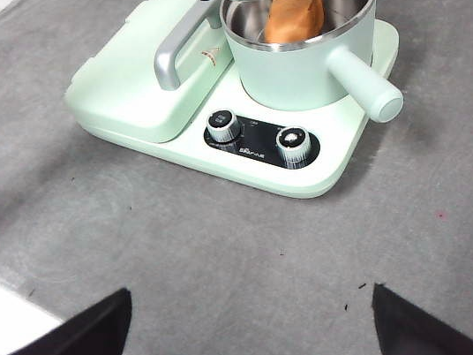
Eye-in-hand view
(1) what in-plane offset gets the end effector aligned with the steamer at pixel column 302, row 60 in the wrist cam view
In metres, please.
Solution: 0.047 meters to the right and 0.063 meters up.
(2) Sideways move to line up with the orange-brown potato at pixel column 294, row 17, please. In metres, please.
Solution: Just about 0.042 meters to the right.
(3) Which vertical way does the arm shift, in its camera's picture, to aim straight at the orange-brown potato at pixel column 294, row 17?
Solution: Up in the wrist-cam view.
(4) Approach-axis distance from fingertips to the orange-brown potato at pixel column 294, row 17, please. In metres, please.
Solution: 0.330 meters more.
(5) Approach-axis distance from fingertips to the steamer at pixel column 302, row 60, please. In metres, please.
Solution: Looks like 0.296 meters.
